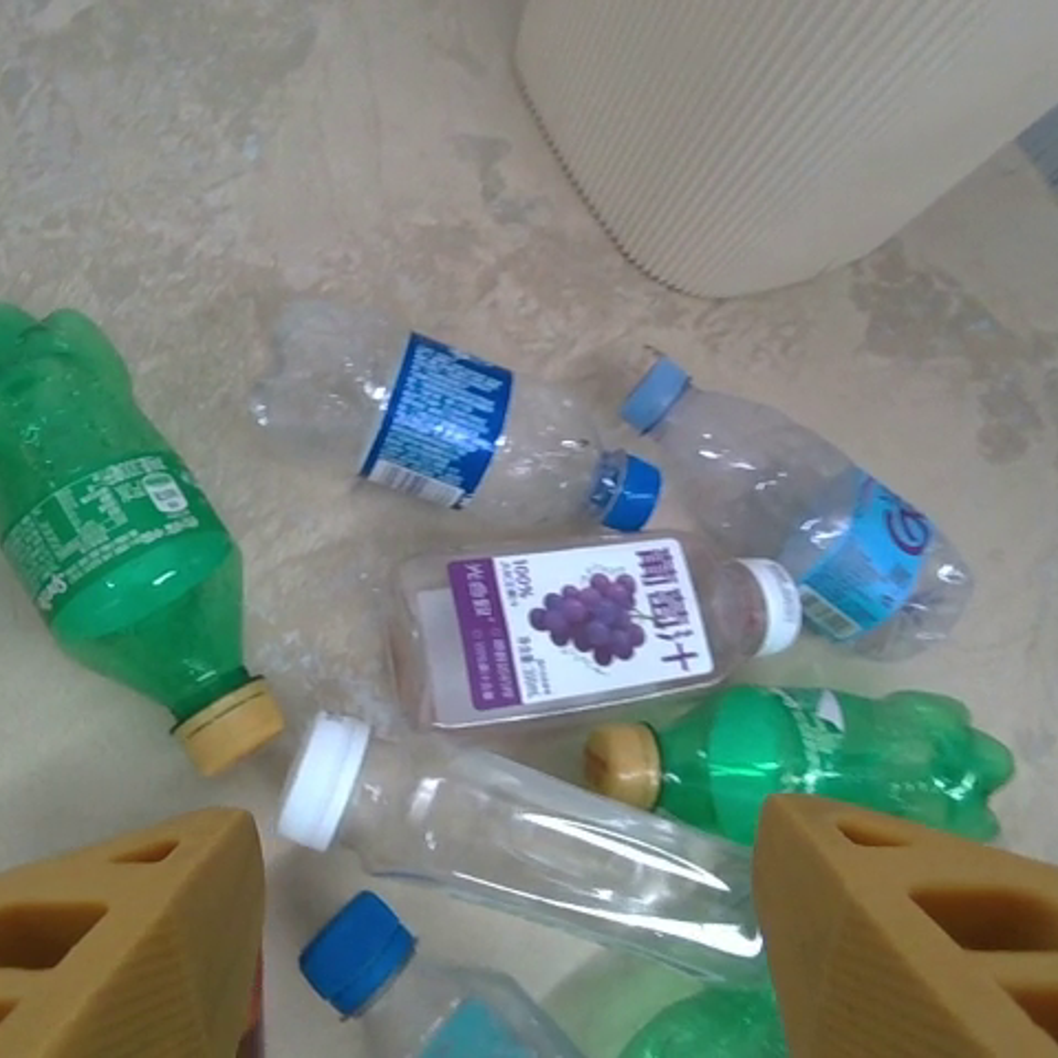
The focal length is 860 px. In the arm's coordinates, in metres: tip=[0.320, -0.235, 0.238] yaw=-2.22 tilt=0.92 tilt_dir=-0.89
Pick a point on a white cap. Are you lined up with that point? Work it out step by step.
White cap: at (325, 781)
Going straight down, the gripper lands at: (299, 884)
Gap right in the picture ≈ -0.001 m
Gap up in the picture ≈ 0.027 m
Picture right, in the arm's axes = (cos(yaw), sin(yaw)) = (cos(-2.22), sin(-2.22)) = (-0.605, -0.797)
Picture up, in the arm's axes = (-sin(yaw), cos(yaw)) = (0.797, -0.605)
Move = gap right × picture right + gap up × picture up = -0.001 × (-0.605, -0.797) + 0.027 × (0.797, -0.605) = (0.022, -0.016) m
Goal = tip + move = (0.320, -0.235) + (0.022, -0.016) = (0.342, -0.251) m
Distance to move = √(0.022² + (-0.016)²) = 0.027 m
Lined up (within 0.02 m)? 0.027 ≥ 0.02, so no
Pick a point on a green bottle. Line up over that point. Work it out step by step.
Green bottle: at (95, 532)
Going straight down, the gripper lands at: (299, 884)
Gap right in the picture ≈ -0.073 m
Gap up in the picture ≈ 0.091 m
Picture right, in the arm's axes = (cos(yaw), sin(yaw)) = (cos(-2.22), sin(-2.22)) = (-0.605, -0.797)
Picture up, in the arm's axes = (-sin(yaw), cos(yaw)) = (0.797, -0.605)
Move = gap right × picture right + gap up × picture up = -0.073 × (-0.605, -0.797) + 0.091 × (0.797, -0.605) = (0.117, 0.003) m
Goal = tip + move = (0.320, -0.235) + (0.117, 0.003) = (0.437, -0.232) m
Distance to move = √(0.117² + 0.003²) = 0.117 m
Lined up before moving (within 0.02 m)? 0.117 ≥ 0.02, so no
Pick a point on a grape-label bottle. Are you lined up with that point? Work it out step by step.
Grape-label bottle: at (580, 635)
Going straight down, the gripper lands at: (299, 884)
Gap right in the picture ≈ 0.086 m
Gap up in the picture ≈ 0.082 m
Picture right, in the arm's axes = (cos(yaw), sin(yaw)) = (cos(-2.22), sin(-2.22)) = (-0.605, -0.797)
Picture up, in the arm's axes = (-sin(yaw), cos(yaw)) = (0.797, -0.605)
Move = gap right × picture right + gap up × picture up = 0.086 × (-0.605, -0.797) + 0.082 × (0.797, -0.605) = (0.013, -0.118) m
Goal = tip + move = (0.320, -0.235) + (0.013, -0.118) = (0.333, -0.353) m
Distance to move = √(0.013² + (-0.118)²) = 0.119 m
Lined up (within 0.02 m)? 0.119 ≥ 0.02, so no
